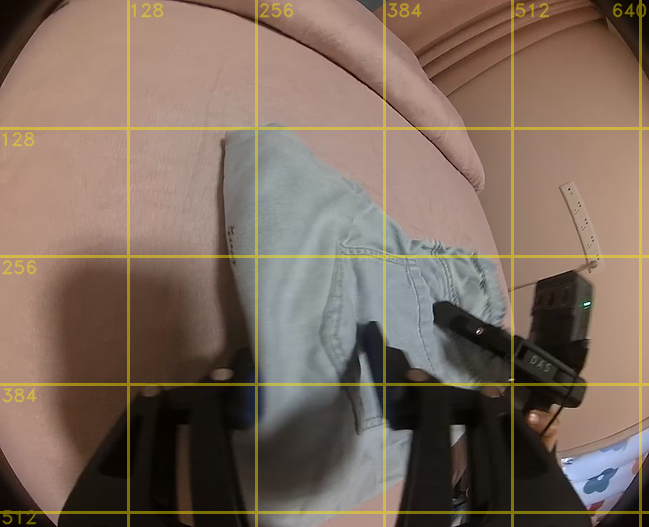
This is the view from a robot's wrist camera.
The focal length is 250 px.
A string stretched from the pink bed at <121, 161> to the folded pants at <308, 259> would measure 116 mm.
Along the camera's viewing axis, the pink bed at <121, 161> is 90 mm out.
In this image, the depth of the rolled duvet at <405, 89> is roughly 379 mm.
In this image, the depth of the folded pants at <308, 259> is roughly 122 mm.
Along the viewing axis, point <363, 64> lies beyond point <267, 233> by 203 mm.
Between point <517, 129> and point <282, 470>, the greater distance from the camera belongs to point <517, 129>.
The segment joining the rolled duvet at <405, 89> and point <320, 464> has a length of 546 mm.
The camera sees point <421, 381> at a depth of 73 mm.
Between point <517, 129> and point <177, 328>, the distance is 1436 mm.
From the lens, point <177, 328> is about 92 mm away.
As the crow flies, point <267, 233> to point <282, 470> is 115 mm.
